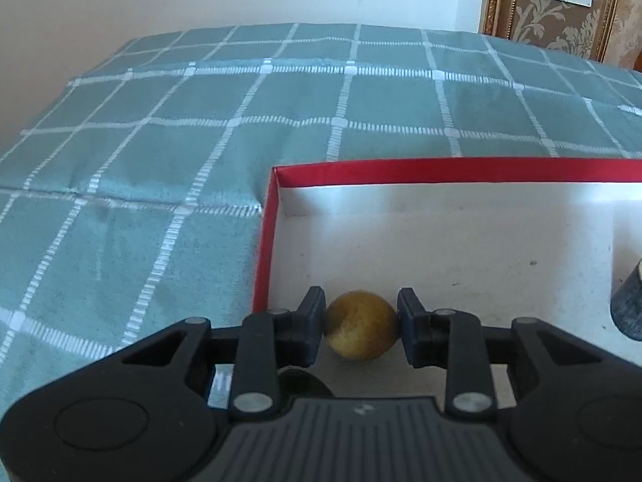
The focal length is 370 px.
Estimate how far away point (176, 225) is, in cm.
20.6
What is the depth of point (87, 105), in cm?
32.2
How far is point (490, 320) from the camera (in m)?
0.17
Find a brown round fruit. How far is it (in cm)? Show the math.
Location: (360, 322)
Edges: (361, 290), (361, 360)
Span in the image = 360 - 290 = 70 px
Actual span: about 2.7 cm
Depth = focal length * actual span / span in the image = 370 * 2.7 / 70 = 14.3 cm
